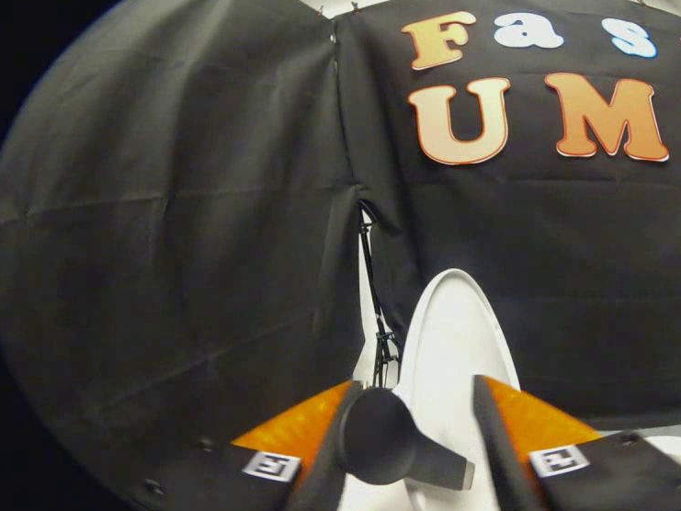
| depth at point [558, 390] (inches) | 32.2 |
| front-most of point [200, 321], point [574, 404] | point [200, 321] |
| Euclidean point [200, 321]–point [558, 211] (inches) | 40.7 |
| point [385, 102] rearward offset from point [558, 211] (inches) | 12.6 |
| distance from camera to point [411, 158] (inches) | 40.4 |
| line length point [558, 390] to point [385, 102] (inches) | 58.1 |
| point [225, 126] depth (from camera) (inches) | 28.7 |
